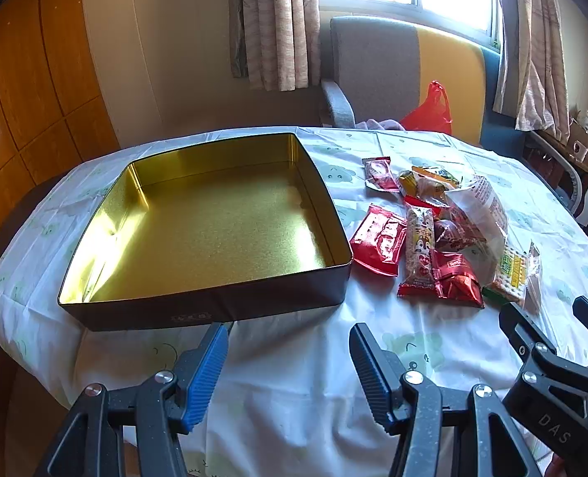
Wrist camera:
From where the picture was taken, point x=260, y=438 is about 0.135 m away.
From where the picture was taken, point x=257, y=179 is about 0.364 m away.
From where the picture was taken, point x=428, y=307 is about 0.205 m away.
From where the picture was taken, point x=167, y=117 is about 1.332 m away.
